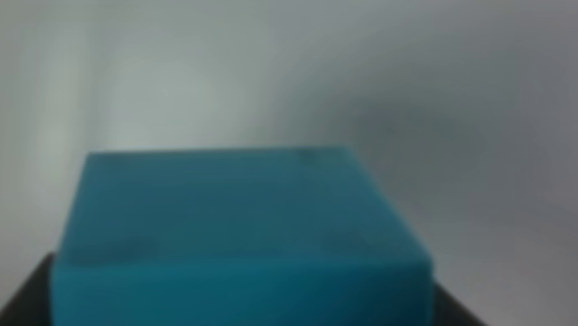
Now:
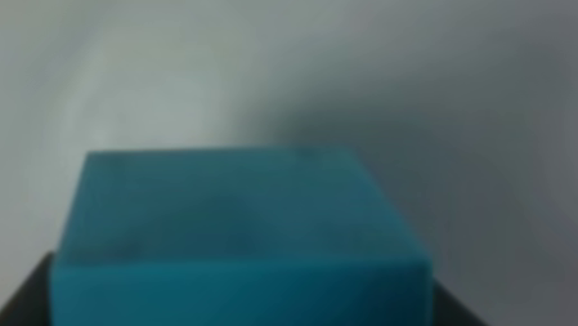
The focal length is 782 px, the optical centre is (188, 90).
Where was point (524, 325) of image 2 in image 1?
on the gripper
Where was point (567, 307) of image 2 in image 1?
on the gripper
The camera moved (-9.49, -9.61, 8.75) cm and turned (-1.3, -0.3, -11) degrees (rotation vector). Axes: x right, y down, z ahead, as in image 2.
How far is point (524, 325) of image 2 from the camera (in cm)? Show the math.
Same point in image 1: it moves with the camera, so can't triangulate
Depth ≈ 10.1 cm
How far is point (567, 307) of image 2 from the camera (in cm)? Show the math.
Same point in image 1: it moves with the camera, so can't triangulate
Depth ≈ 9.4 cm
